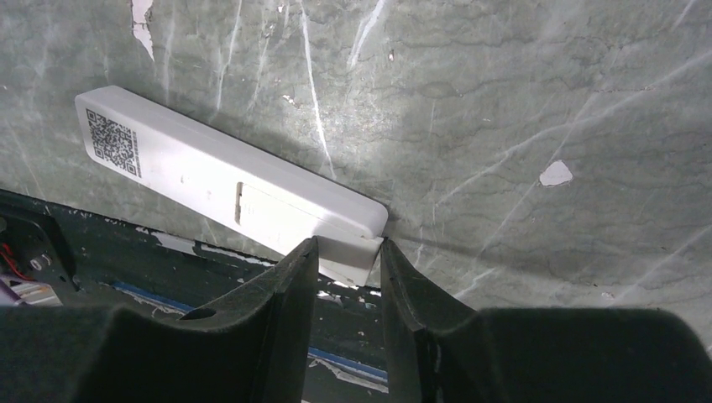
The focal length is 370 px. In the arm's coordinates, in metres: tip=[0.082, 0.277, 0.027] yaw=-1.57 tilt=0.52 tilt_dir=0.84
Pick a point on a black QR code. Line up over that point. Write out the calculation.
Black QR code: at (112, 136)
Going straight down, the gripper lands at: (348, 245)
Offset right in the image ≈ -0.113 m
Offset up in the image ≈ 0.035 m
Image right, in the arm's axes = (cos(yaw), sin(yaw)) = (cos(-1.57), sin(-1.57)) = (0.001, -1.000)
Image up, in the arm's axes = (-sin(yaw), cos(yaw)) = (1.000, 0.001)
Move = offset right · image right + offset up · image up = -0.113 · (0.001, -1.000) + 0.035 · (1.000, 0.001) = (0.035, 0.113) m
Target = tip + move = (0.082, 0.277) + (0.035, 0.113) = (0.117, 0.390) m
Length of the move = √(0.035² + 0.113²) = 0.118 m
Lined up already (within 0.02 m)? 0.118 ≥ 0.02, so no
